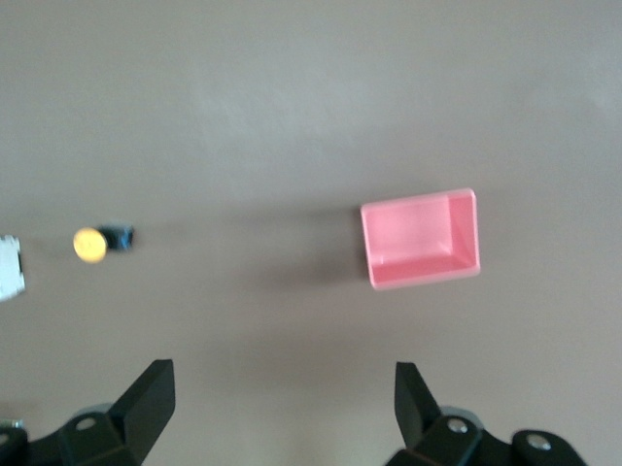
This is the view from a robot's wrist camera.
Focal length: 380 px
> Which side edge of the image, right or left, would the yellow button at column 89, row 245 reach if pushed sideways along the longest route out?
right
> For the pink bin at column 420, row 237 to be kept by the crop, which half of the frame should be trimmed off, right or left?
left
